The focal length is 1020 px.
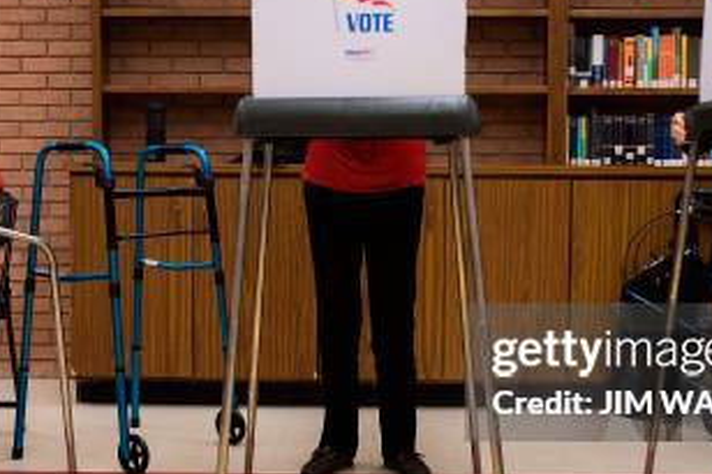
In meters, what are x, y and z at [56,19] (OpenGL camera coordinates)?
(-1.35, 0.98, -4.56)

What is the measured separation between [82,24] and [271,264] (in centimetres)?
153

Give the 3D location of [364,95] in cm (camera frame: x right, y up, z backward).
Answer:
(2, 31, -225)

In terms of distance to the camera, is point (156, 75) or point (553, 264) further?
point (156, 75)

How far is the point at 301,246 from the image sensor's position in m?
3.90

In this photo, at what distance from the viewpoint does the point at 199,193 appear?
3080 mm

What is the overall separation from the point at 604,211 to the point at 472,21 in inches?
48.0

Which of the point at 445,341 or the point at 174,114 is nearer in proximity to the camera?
the point at 445,341

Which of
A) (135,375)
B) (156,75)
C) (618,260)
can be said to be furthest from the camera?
(156,75)

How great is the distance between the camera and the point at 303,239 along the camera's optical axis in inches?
154

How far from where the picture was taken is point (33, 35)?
4.57m

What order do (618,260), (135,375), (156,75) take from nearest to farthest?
1. (135,375)
2. (618,260)
3. (156,75)

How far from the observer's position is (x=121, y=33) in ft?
15.1

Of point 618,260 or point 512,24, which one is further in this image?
point 512,24

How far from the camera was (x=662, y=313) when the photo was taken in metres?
3.71

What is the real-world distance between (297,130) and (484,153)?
8.50ft

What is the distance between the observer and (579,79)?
4.42 m

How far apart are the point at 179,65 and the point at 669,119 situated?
85.8 inches

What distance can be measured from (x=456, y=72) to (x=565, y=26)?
2244 millimetres

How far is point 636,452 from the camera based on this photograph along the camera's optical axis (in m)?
3.25

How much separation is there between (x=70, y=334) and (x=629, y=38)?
2.70m

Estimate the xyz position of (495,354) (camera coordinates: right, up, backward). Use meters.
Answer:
(0.55, -0.46, -4.03)

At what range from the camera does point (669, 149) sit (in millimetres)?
4416
